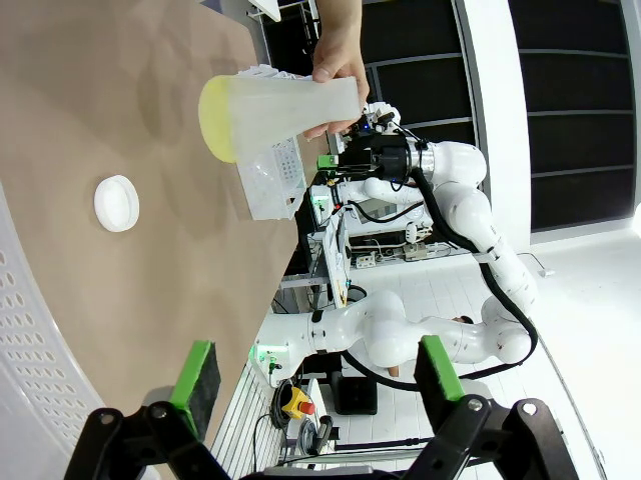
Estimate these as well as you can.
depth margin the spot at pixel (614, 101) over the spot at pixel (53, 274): 9.8 feet.
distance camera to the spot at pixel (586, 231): 13.5 feet.
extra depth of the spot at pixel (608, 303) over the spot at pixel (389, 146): 7.5 feet.
